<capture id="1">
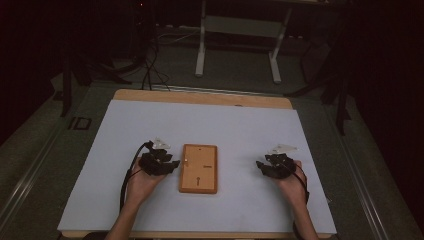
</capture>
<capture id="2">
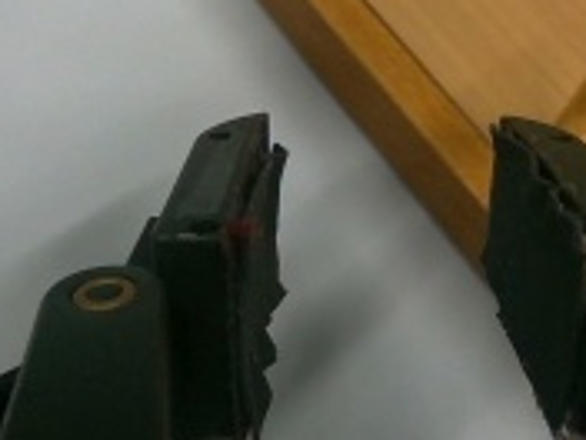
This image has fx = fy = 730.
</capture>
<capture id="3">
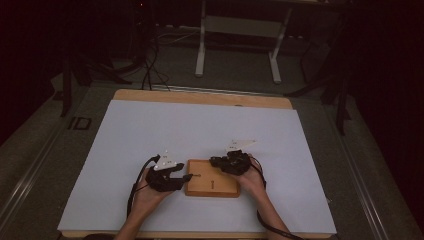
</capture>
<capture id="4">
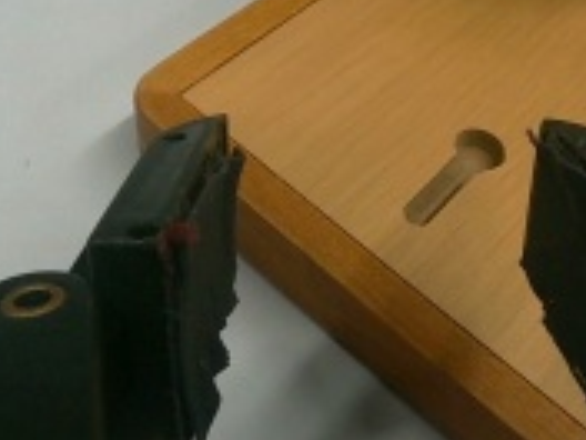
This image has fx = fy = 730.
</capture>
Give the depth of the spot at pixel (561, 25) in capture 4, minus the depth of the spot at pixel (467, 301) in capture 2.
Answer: 2.3 centimetres
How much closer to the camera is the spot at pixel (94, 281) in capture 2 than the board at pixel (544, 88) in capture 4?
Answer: 7.8 centimetres
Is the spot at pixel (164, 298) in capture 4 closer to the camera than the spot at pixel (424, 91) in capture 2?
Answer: Yes
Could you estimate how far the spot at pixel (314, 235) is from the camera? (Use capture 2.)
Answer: Roughly 14.2 centimetres
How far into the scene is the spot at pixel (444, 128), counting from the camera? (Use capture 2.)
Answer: Roughly 13.6 centimetres
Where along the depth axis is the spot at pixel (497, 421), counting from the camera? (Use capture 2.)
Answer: Roughly 13.3 centimetres
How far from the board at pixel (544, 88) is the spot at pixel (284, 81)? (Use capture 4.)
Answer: Roughly 5.6 centimetres
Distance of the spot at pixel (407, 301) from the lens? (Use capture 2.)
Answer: Roughly 13.9 centimetres
